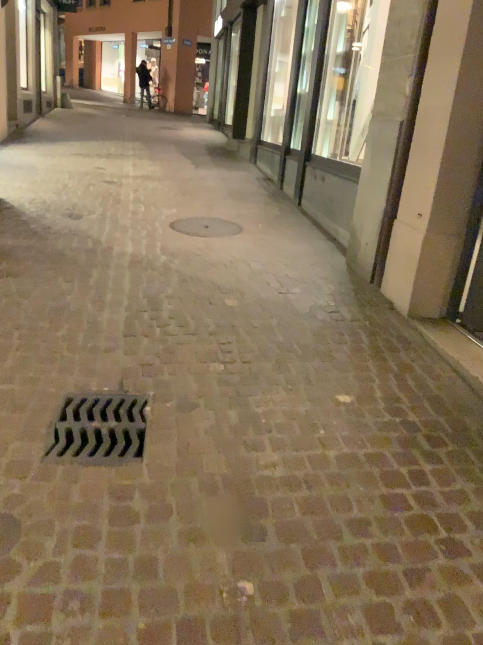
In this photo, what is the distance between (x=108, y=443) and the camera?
211cm

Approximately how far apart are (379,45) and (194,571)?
12.7ft

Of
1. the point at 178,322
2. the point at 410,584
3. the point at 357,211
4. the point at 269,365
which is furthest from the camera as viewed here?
the point at 357,211

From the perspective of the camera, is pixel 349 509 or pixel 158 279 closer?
pixel 349 509

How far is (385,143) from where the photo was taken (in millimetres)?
3881

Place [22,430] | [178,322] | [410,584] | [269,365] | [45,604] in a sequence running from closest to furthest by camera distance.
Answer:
[45,604] → [410,584] → [22,430] → [269,365] → [178,322]

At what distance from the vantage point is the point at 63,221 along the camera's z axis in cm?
480

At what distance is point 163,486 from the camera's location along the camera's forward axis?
189 cm

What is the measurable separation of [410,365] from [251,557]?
1569 mm

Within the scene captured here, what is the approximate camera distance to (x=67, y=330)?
2.94 m

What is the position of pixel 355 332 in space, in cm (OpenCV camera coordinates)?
(67, 10, 317)

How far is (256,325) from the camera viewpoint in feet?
10.4

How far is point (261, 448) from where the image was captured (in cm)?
212

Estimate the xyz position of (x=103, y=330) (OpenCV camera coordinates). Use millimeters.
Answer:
(-761, 81, 2984)

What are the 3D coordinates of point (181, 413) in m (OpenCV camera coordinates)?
(-0.26, 0.42, 2.33)

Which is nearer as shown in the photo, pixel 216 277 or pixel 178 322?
pixel 178 322

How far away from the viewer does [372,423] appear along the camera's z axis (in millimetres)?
2318

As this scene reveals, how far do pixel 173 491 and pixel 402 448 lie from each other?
93 centimetres

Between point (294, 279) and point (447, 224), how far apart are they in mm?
1136

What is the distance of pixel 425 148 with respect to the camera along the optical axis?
11.0ft

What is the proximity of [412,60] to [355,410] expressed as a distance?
7.80 feet

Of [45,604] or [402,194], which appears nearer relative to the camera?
[45,604]

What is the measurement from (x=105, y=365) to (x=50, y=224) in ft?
8.18
